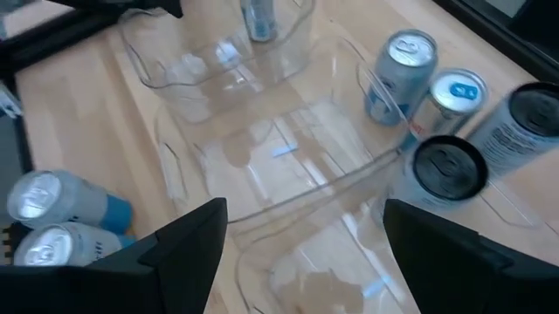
Say which of the black-topped can at column 443, row 175 and the blue soda can at column 53, row 197 is closer to the gripper's fingertips.
the black-topped can

